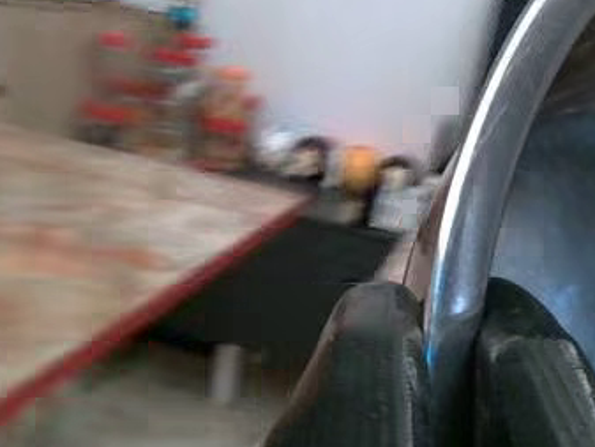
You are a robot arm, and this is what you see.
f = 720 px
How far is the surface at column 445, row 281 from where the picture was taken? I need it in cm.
8.0 centimetres.
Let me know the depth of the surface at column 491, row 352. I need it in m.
Roughly 0.073 metres from the viewpoint.
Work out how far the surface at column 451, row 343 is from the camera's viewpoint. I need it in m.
0.079 metres, roughly.
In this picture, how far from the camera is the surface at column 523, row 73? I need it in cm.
Somewhere near 8.4 centimetres.
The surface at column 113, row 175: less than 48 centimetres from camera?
No.
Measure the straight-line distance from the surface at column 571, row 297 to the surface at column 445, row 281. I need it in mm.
Looks like 82 millimetres.
